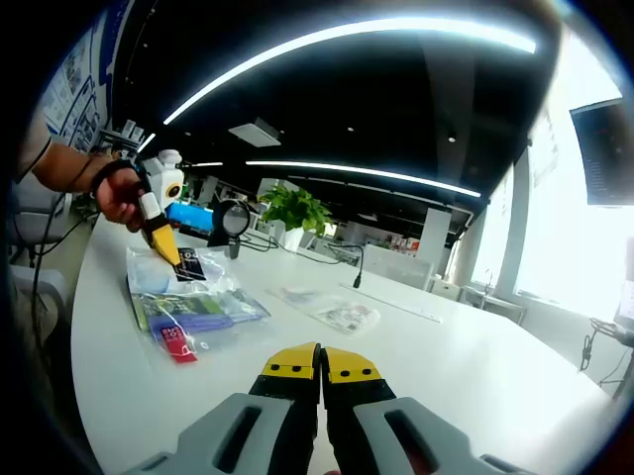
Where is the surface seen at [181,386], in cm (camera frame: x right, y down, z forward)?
(-9.3, 9.0, 8.4)

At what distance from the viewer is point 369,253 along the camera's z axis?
4.244 ft

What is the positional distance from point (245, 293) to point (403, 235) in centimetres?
511.5

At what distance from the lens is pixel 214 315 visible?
0.175 metres

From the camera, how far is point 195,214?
664mm

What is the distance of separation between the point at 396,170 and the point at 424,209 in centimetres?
157.3

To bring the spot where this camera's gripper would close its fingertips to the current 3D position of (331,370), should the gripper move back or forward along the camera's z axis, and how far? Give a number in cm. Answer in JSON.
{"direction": "back", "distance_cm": 5.0}

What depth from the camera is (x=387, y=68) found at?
1628 millimetres

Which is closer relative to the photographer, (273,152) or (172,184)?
(172,184)

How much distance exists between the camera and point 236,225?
1.481 ft

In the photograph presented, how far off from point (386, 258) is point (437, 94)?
208.5 centimetres

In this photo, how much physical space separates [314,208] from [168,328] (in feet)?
2.973

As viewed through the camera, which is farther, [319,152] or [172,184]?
[319,152]

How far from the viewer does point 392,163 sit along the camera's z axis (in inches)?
144.85

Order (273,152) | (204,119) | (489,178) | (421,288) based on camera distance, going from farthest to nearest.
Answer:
1. (273,152)
2. (204,119)
3. (489,178)
4. (421,288)

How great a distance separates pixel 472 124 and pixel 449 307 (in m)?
2.595

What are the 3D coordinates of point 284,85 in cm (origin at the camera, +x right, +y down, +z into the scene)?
(-63.4, -226.1, 231.5)

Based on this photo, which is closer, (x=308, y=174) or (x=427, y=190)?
(x=427, y=190)

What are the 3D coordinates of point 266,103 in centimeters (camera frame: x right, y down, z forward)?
(-103.7, -234.4, 281.0)

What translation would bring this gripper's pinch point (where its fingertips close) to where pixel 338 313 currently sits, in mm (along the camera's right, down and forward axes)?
(4, 59, 206)

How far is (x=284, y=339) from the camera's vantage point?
0.200m

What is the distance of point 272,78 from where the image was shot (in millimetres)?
2181

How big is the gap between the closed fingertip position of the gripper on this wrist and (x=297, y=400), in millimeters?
75

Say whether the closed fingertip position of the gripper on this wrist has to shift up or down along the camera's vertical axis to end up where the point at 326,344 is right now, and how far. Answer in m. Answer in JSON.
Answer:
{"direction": "down", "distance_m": 0.058}

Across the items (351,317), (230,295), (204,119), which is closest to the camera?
(230,295)

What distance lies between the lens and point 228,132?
3.881m

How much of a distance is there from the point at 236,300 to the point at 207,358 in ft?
0.354
